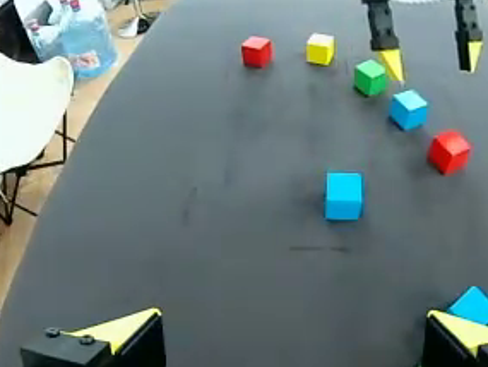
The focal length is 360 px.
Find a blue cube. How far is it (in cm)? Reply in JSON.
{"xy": [341, 186], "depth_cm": 31.2}
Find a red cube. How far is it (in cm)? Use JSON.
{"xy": [449, 151], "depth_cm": 33.1}
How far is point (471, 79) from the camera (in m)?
0.454
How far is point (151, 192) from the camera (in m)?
0.353
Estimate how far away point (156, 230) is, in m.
0.325
